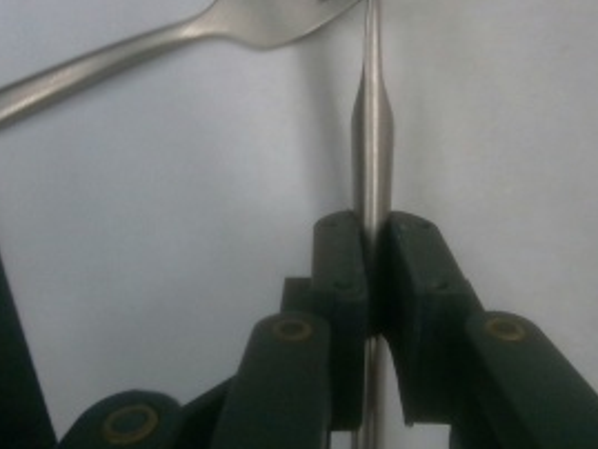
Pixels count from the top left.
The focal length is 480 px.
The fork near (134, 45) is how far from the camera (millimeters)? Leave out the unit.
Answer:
123
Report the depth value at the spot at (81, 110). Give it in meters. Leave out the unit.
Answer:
0.124
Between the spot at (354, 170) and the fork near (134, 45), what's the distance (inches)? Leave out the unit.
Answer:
2.5
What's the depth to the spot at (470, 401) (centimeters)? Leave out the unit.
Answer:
6.3
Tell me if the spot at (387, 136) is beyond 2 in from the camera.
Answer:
Yes.
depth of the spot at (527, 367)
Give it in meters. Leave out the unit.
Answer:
0.058
